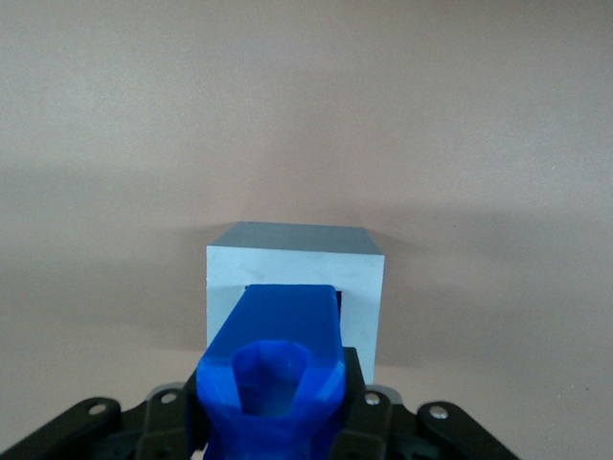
> In the actual world, the surface at column 434, row 165 is how far from the surface at column 30, row 239? No need to be exact.
The distance is about 293 millimetres.
> In the actual world, the surface at column 178, row 214 is how far from the surface at column 255, row 276? No need to be exact.
The distance is about 106 millimetres.
> In the actual world, the surface at column 454, row 86 is how far from the surface at column 519, row 92? No need to be exact.
The distance is about 45 millimetres.
> The surface at column 454, row 86 is how far from the camera? No need to be exact.
Approximately 246 millimetres.
> What's the camera depth reading for the surface at column 30, row 239? No need to be exact.
I'd estimate 264 millimetres.
